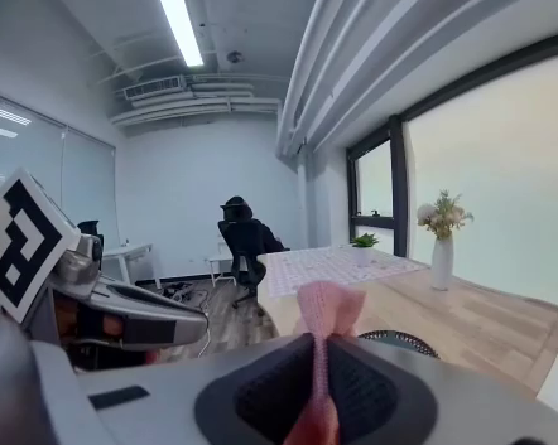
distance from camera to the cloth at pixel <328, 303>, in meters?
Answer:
about 0.105 meters
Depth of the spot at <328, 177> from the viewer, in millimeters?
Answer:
about 2351 millimeters
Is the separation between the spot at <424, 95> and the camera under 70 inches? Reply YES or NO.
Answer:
YES
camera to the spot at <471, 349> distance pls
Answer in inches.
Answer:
about 7.9 inches
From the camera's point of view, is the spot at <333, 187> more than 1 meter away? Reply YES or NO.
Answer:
YES
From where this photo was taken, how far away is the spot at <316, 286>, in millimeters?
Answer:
about 111 millimeters
